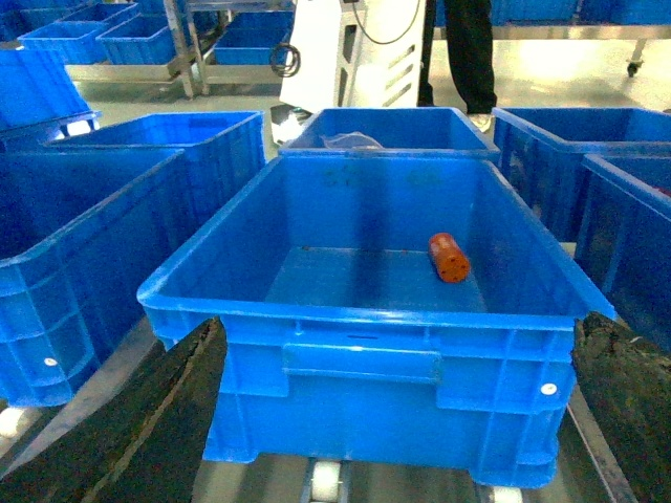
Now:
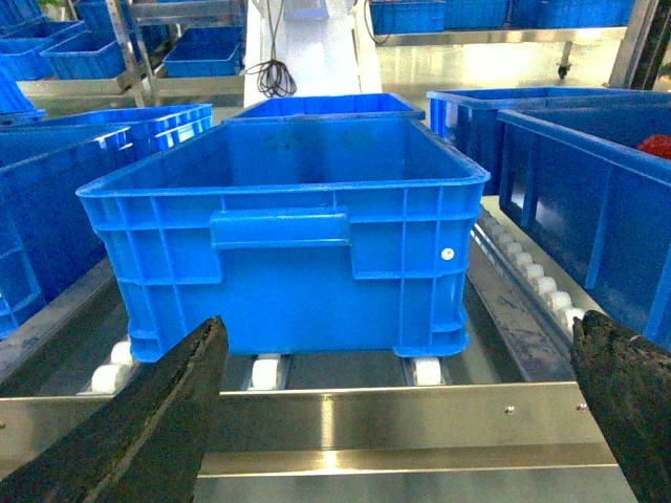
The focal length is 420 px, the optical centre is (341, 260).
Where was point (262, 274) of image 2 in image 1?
[334, 391]
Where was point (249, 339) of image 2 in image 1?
[308, 444]
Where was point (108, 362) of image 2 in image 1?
hidden
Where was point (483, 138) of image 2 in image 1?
[563, 180]
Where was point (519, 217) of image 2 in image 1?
[601, 279]
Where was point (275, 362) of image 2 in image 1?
[336, 470]
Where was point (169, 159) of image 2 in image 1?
[228, 222]
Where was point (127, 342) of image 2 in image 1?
hidden
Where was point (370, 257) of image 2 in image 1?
[458, 387]
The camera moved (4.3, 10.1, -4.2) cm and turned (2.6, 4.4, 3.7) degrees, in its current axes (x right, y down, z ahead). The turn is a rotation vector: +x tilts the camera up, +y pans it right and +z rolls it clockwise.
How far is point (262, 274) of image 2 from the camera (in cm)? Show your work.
Same point in image 1: (334, 391)
Lens distortion: small
With the camera's turn undone = (334, 391) rotated by (-2.6, -4.4, -3.7) degrees = (311, 414)
Parallax in y = 414 - 274 = 140 px
Pixels from centre = 414 - 260 = 154 px
Depth = (focal length * move down - pixels from centre * move ahead) / parallax = (420 * 10.1 - 154 * (-4.2)) / 140 = (4242 - (-646.8)) / 140 = 4888.8 / 140 = 34.9 cm
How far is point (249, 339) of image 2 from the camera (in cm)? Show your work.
Same point in image 1: (308, 444)
Lens distortion: small
With the camera's turn undone = (308, 444) rotated by (-2.6, -4.4, -3.7) degrees = (287, 472)
Parallax in y = 472 - 339 = 133 px
Pixels from centre = 472 - 260 = 212 px
Depth = (focal length * move down - pixels from centre * move ahead) / parallax = (420 * 10.1 - 212 * (-4.2)) / 133 = (4242 - (-890.4)) / 133 = 5132.4 / 133 = 38.6 cm
